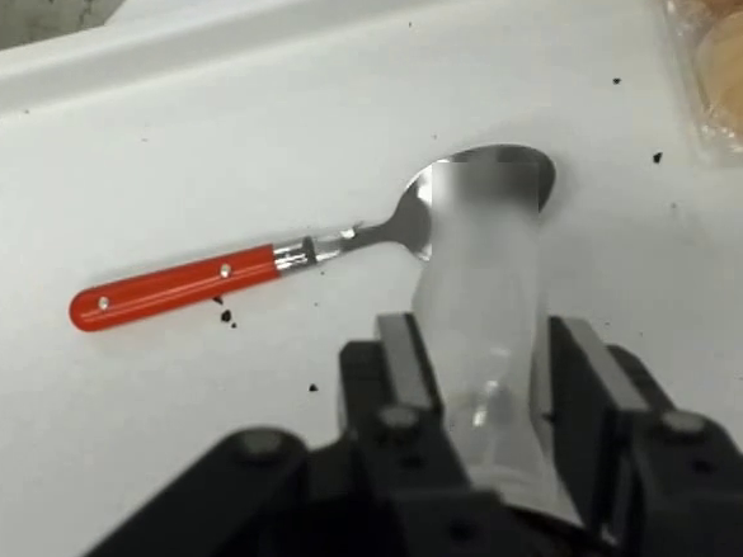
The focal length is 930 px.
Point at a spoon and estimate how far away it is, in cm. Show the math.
Position in the image: (118, 302)
Opposite edges: (113, 326), (554, 165)
Size in pixels = sqrt((554 - 113)**2 + (326 - 165)**2) = 469 px
Real size ~ 18.1 cm
Distance from the camera = focal length * real size / size in pixels = 930 * 18.1 / 469 = 35.9 cm
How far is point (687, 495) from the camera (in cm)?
11.0
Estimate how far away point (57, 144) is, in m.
0.395
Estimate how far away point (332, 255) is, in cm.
36.2
